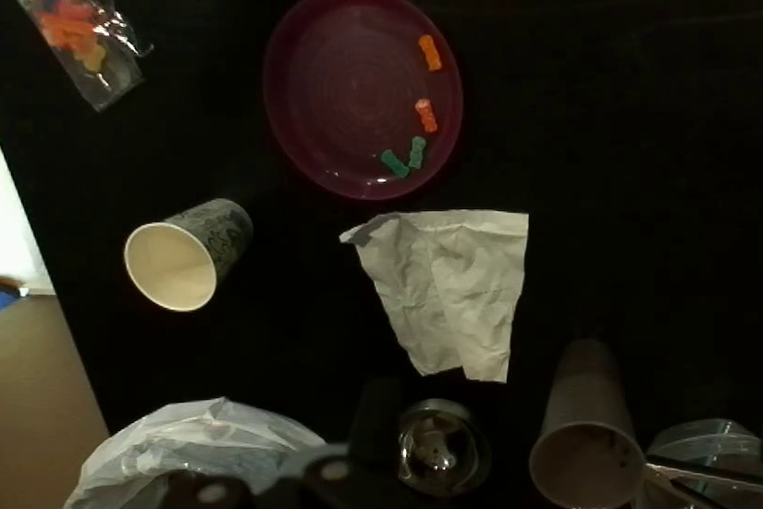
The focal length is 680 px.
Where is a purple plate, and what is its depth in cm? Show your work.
Position in the image: (347, 77)
Endpoints: (264, 99), (461, 99)
Span in the image = 461 - 264 = 197 px
Actual span ≈ 18.4 cm
Depth = focal length * actual span / span in the image = 680 * 18.4 / 197 = 63.5 cm
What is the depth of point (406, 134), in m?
0.633
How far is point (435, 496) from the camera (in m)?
0.785
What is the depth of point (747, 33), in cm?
54.8
